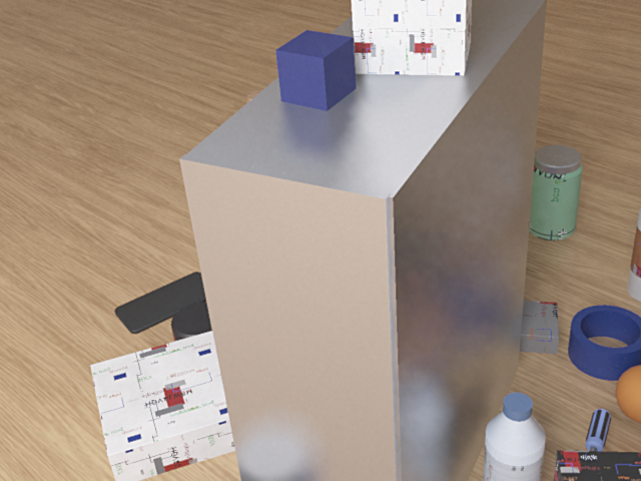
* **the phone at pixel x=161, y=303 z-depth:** 1.34 m
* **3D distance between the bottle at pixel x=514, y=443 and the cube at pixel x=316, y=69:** 0.47 m
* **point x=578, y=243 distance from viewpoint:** 1.41 m
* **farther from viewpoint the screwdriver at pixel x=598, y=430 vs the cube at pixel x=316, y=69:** The screwdriver
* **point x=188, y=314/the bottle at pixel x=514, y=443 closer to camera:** The bottle at pixel x=514, y=443
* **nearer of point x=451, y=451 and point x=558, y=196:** Point x=451, y=451
